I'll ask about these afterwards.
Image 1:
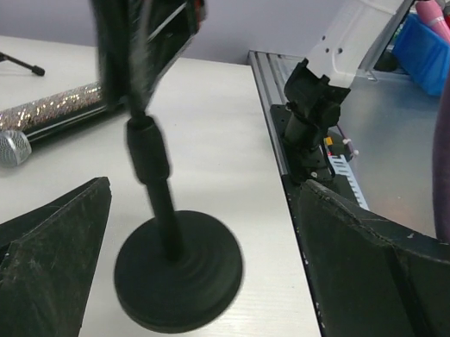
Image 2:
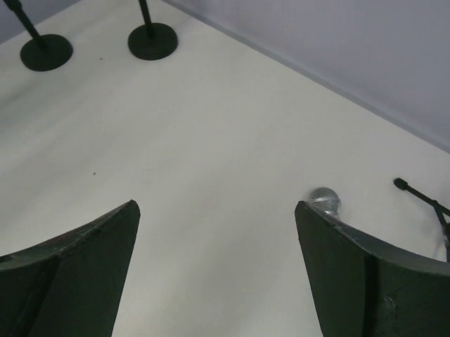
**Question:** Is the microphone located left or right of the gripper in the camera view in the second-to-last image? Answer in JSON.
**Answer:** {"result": "left"}

